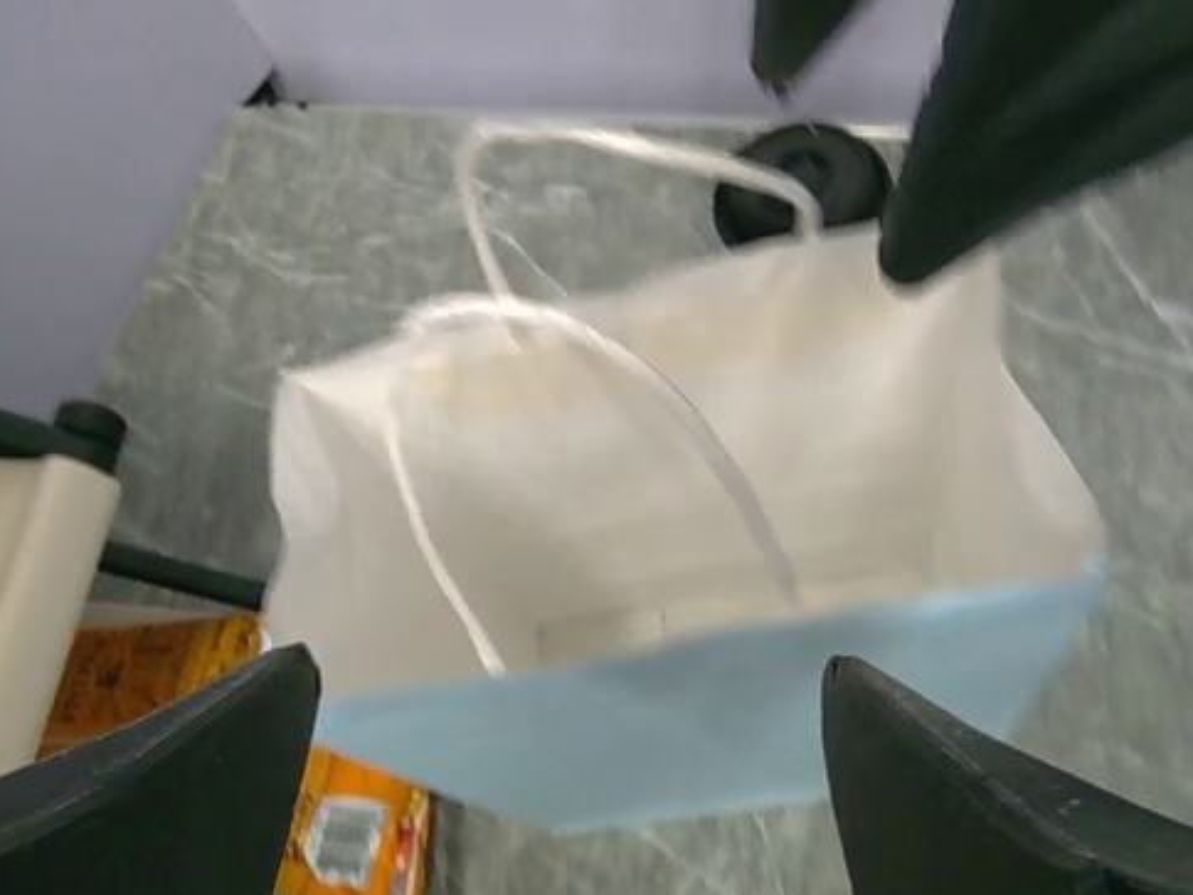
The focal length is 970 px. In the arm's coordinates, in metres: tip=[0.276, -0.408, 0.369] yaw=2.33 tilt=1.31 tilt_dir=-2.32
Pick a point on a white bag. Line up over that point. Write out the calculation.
White bag: pixel (592, 528)
Going straight down, the gripper lands at: (755, 887)
Offset right in the picture ≈ -0.055 m
Offset up in the picture ≈ 0.141 m
Picture right, in the arm's axes = (cos(yaw), sin(yaw)) = (cos(2.33), sin(2.33)) = (-0.688, 0.725)
Picture up, in the arm's axes = (-sin(yaw), cos(yaw)) = (-0.725, -0.688)
Move = offset right × picture right + offset up × picture up = -0.055 × (-0.688, 0.725) + 0.141 × (-0.725, -0.688) = (-0.064, -0.137) m
Target = tip + move = (0.276, -0.408) + (-0.064, -0.137) = (0.212, -0.545) m
Length of the move = √((-0.064)² + (-0.137)²) = 0.151 m
Lined up before moving (within 0.02 m)? 0.151 ≥ 0.02, so no
